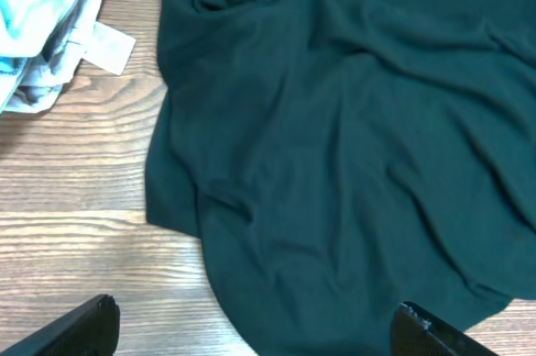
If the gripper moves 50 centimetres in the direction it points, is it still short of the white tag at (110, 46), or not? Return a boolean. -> False
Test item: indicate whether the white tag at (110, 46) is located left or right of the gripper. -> Left.
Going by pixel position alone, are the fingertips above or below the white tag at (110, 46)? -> Below.
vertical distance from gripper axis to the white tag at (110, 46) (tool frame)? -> Up: 4.6 centimetres.
